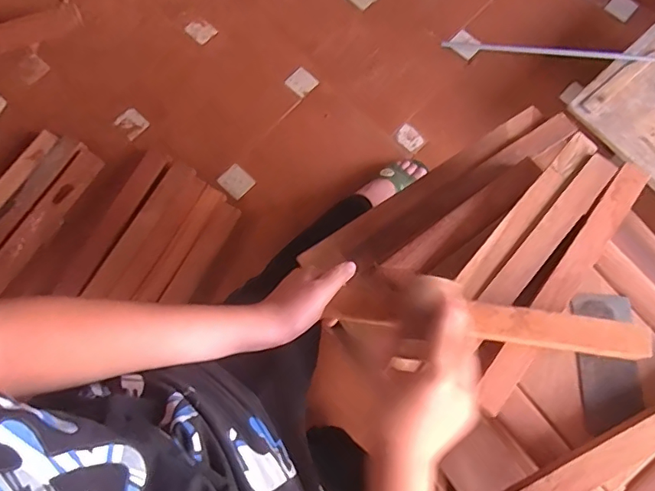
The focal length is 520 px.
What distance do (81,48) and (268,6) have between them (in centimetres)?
49.4

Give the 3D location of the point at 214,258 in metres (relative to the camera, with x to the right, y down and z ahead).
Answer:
(-0.258, 0.029, 1.181)

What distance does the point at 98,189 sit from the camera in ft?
4.022

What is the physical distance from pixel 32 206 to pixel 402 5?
1066mm

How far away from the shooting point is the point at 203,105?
4.265 ft

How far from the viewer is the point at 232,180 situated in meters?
1.232

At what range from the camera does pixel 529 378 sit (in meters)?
0.558

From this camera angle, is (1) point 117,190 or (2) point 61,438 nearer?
(2) point 61,438

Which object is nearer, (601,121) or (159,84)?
(601,121)

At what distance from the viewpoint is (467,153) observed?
70.7cm

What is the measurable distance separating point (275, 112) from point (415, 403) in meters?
1.019

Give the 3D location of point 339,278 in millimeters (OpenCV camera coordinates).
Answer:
(12, 34, 526)

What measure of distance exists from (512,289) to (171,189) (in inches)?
33.95

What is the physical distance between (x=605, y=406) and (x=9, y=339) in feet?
1.833

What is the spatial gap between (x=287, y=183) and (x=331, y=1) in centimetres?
54.0

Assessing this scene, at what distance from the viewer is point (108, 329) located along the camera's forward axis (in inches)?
16.67

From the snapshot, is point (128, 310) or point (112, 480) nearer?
point (112, 480)

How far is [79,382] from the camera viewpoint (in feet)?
1.360

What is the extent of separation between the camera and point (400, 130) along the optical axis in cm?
126.7

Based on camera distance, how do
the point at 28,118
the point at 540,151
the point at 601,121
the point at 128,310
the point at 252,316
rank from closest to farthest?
the point at 128,310 < the point at 252,316 < the point at 540,151 < the point at 601,121 < the point at 28,118

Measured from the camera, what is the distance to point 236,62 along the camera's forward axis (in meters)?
1.344

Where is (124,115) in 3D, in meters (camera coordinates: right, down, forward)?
(-0.501, -0.322, 1.278)

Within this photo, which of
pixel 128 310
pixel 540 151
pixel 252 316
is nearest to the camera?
pixel 128 310
